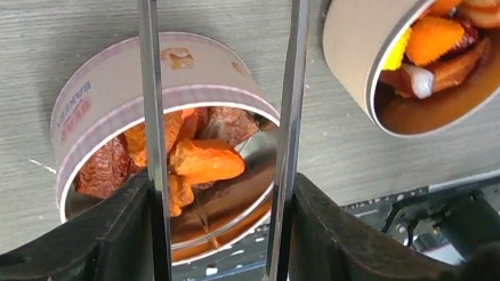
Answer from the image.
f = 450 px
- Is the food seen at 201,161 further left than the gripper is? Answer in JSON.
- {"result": true}
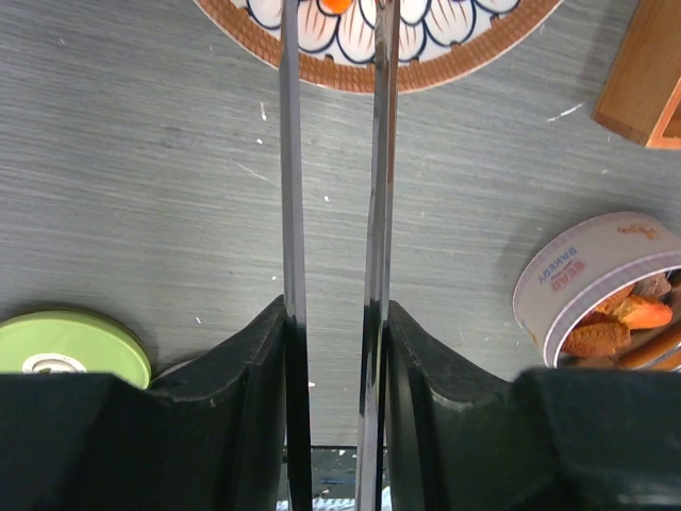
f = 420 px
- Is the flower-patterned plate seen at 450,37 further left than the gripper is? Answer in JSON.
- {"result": false}
